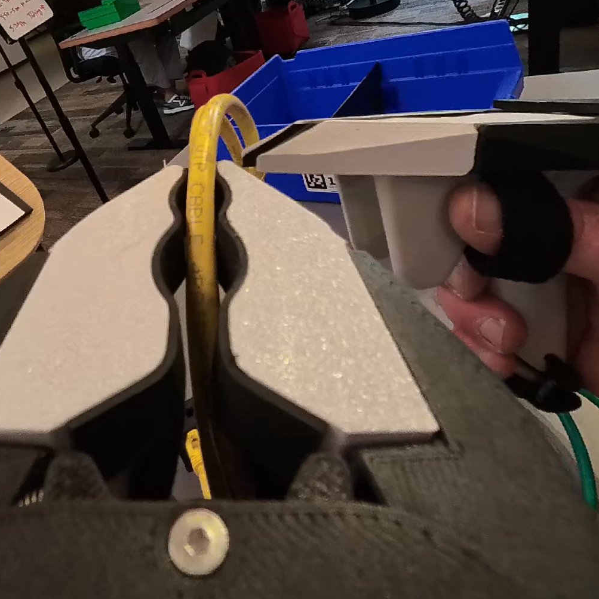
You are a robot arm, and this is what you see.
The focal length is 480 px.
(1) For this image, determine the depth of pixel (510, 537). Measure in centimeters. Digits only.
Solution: 6.5
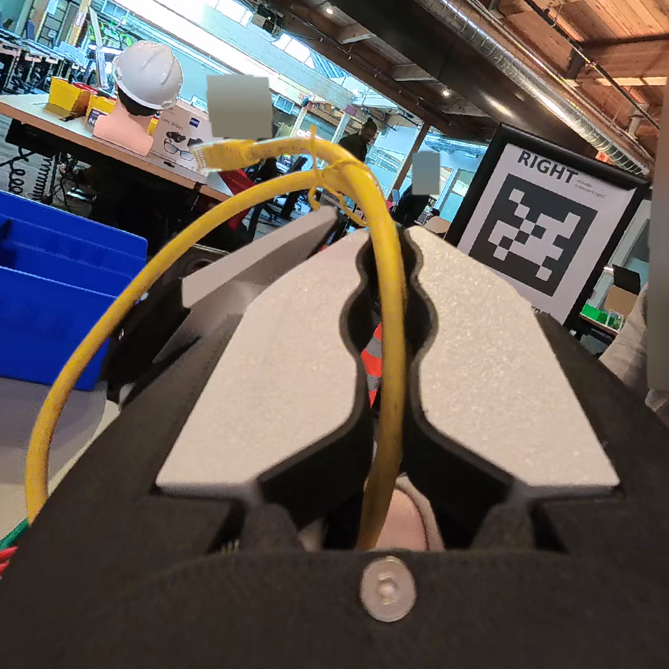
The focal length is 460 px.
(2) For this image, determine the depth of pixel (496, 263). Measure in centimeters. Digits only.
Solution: 71.8
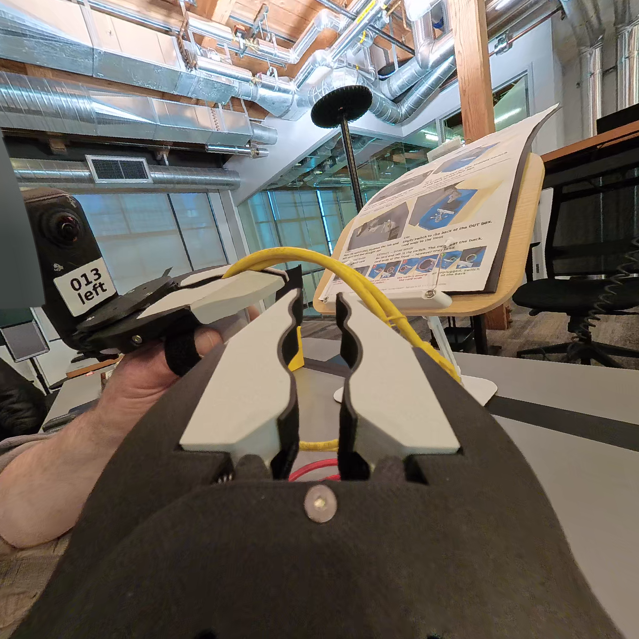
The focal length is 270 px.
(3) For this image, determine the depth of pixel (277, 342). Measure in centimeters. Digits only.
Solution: 9.5
